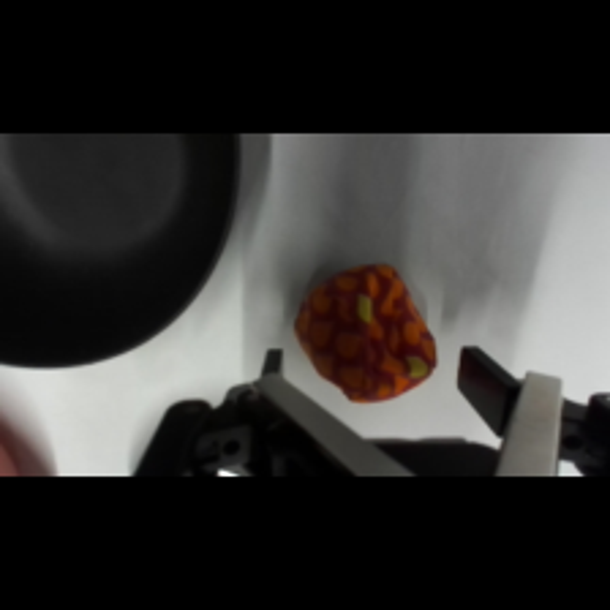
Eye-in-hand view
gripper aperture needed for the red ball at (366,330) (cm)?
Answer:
Probably around 5.2 centimeters.
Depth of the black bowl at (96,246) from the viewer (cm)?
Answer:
I'd estimate 17.3 centimeters.
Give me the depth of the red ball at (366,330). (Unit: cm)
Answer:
It's 14.2 centimeters away.
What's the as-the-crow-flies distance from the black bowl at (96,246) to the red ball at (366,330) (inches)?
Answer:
It comes to 5.7 inches.
